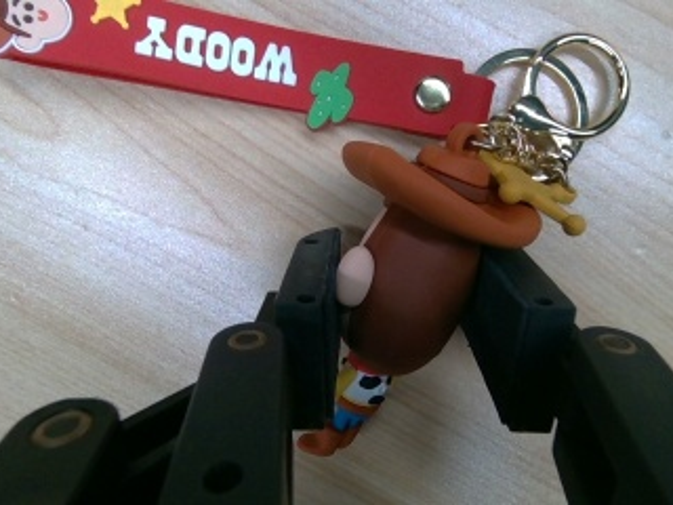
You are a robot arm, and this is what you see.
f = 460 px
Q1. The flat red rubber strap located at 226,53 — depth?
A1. around 9.7 centimetres

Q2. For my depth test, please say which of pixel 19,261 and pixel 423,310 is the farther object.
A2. pixel 19,261

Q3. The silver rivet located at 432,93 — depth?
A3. around 9.9 centimetres

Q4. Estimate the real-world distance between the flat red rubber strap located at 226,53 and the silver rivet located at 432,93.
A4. around 4.5 centimetres

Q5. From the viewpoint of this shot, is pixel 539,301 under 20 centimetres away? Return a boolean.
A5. true

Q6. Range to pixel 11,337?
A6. around 11.3 centimetres

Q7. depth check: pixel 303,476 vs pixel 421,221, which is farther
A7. pixel 303,476

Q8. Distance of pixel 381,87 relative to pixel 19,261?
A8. around 9.3 centimetres

